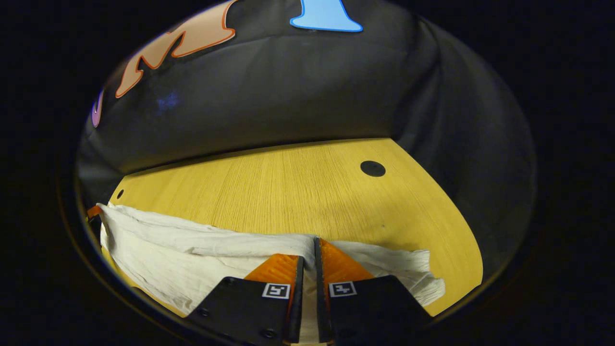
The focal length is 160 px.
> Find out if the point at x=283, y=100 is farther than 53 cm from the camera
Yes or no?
No.
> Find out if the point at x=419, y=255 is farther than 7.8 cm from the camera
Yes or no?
Yes.
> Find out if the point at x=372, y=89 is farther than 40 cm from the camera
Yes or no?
No.
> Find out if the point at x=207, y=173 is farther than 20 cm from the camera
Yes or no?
Yes.
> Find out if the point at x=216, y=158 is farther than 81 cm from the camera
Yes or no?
No.
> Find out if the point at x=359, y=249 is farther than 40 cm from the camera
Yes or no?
No.
